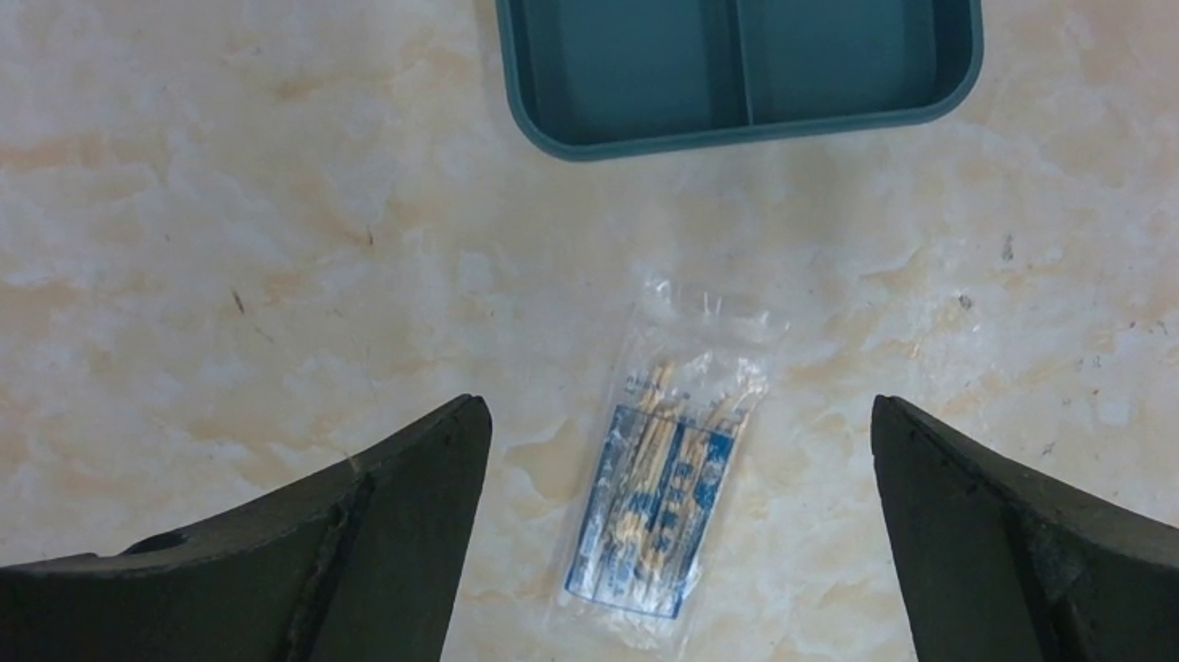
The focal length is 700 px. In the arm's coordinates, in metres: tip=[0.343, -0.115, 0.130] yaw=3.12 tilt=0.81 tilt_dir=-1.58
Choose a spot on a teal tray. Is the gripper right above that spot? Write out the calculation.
Teal tray: at (687, 44)
Where the gripper would land: (679, 359)
Offset right in the picture ~ 0.002 m
Offset up in the picture ~ 0.114 m
Picture right, in the arm's axes = (cos(yaw), sin(yaw)) = (cos(3.12), sin(3.12)) = (-1.000, 0.022)
Picture up, in the arm's axes = (-sin(yaw), cos(yaw)) = (-0.022, -1.000)
Move = offset right * picture right + offset up * picture up = 0.002 * (-1.000, 0.022) + 0.114 * (-0.022, -1.000) = (-0.005, -0.114) m
New position = tip + move = (0.343, -0.115) + (-0.005, -0.114) = (0.338, -0.229) m
Distance to move = sqrt((-0.005)**2 + (-0.114)**2) = 0.114 m
Lined up (within 0.02 m)? 0.114 >= 0.02, so no
